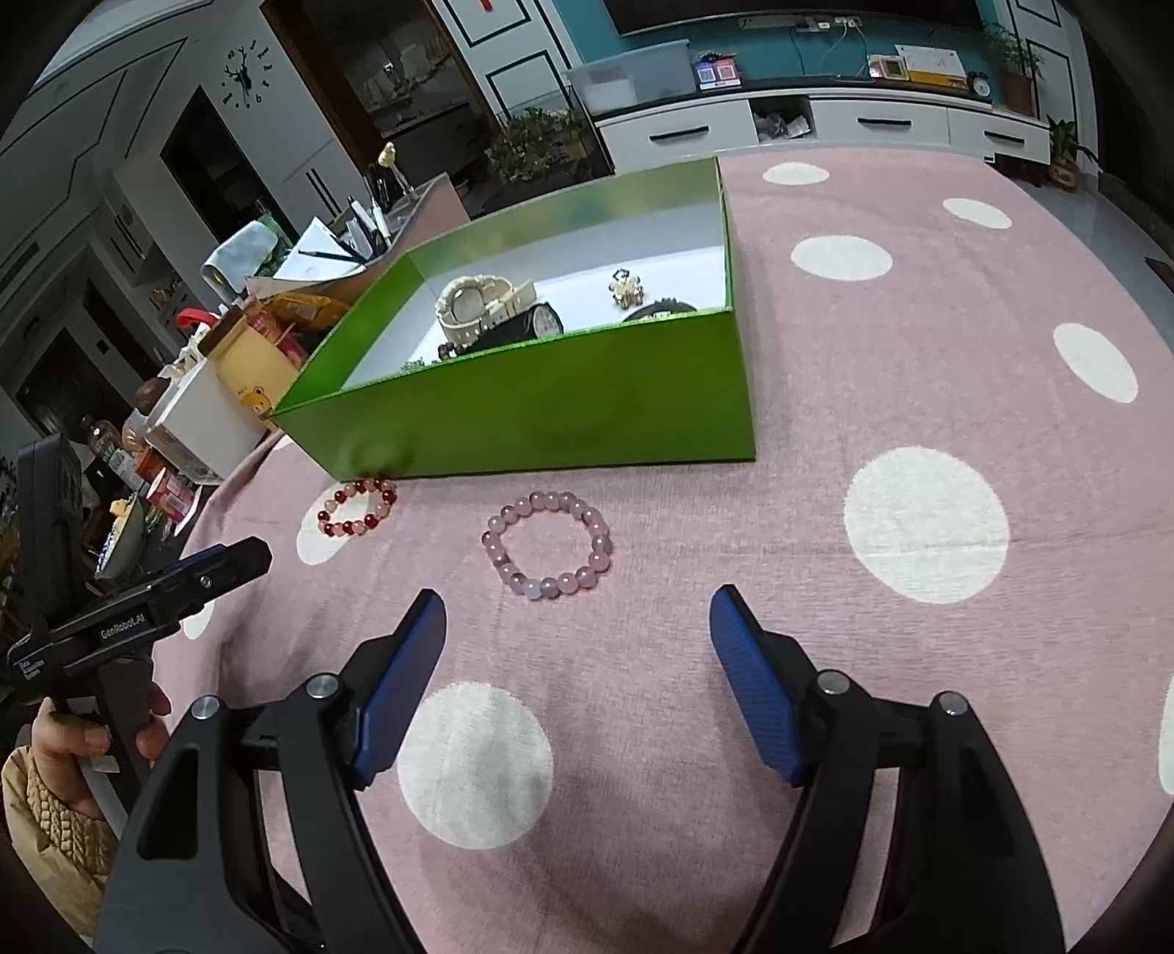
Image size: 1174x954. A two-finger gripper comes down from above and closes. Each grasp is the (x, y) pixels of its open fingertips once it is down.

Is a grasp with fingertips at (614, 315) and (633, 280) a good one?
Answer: Yes

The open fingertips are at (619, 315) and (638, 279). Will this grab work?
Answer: Yes

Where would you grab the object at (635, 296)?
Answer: [[599, 306], [657, 286]]

